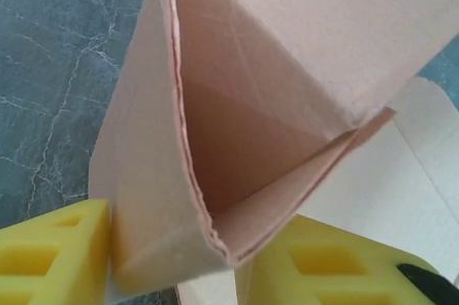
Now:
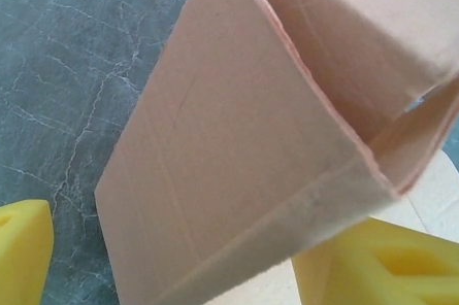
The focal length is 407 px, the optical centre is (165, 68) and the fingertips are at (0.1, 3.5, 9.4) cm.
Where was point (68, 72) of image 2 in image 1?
[40, 50]
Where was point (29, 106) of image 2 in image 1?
[1, 89]
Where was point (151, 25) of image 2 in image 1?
out of view
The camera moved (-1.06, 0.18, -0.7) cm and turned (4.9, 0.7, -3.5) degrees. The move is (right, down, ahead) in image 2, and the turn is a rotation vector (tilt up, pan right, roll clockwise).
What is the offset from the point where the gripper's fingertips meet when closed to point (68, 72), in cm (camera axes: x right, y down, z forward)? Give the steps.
Match in image 1: (40, 50)
Lens distortion: small
Without the rotation = (40, 50) rotated by (-4.9, -0.7, 3.5) degrees = (35, 77)
Parallax in x = 35 − 68 = -33 px
Pixels from centre = 35 − 165 = -130 px
Depth = (focal length × move right − pixels from centre × move ahead) ÷ parallax = (407 × (-1.06) − (-130) × (-0.7)) ÷ (-33) = (-431.42 − 91) ÷ (-33) = -522.42 ÷ (-33) = 15.8 cm
Right of the camera = (x − centre x) × depth ÷ focal length = (68 − 165) × 15.8 ÷ 407 = -3.8 cm
Down from the camera = (y − centre y) × depth ÷ focal length = (72 − 68) × 15.8 ÷ 407 = 0.2 cm
From the fingertips = (right, down, depth) − fingertips = (-3.8, 0.2, 15.8) − (0.1, 3.5, 9.4) = (-3.9, -3.3, 6.4) cm
Would closing now pinch that exact spot? no
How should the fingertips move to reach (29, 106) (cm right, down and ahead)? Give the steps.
Match in image 1: (1, 89)
Lens distortion: small
Without the rotation = (1, 89) rotated by (-4.9, -0.7, 3.5) degrees = (-8, 114)
Parallax in x = -8 − 29 = -37 px
Pixels from centre = -8 − 165 = -173 px
Depth = (focal length × move right − pixels from centre × move ahead) ÷ parallax = (407 × (-1.06) − (-173) × (-0.7)) ÷ (-37) = (-431.42 − 121.1) ÷ (-37) = -552.52 ÷ (-37) = 14.9 cm
Right of the camera = (x − centre x) × depth ÷ focal length = (29 − 165) × 14.9 ÷ 407 = -5.0 cm
Down from the camera = (y − centre y) × depth ÷ focal length = (106 − 68) × 14.9 ÷ 407 = 1.4 cm
From the fingertips = (right, down, depth) − fingertips = (-5.0, 1.4, 14.9) − (0.1, 3.5, 9.4) = (-5.1, -2.1, 5.5) cm
Would closing now pinch that exact spot? no
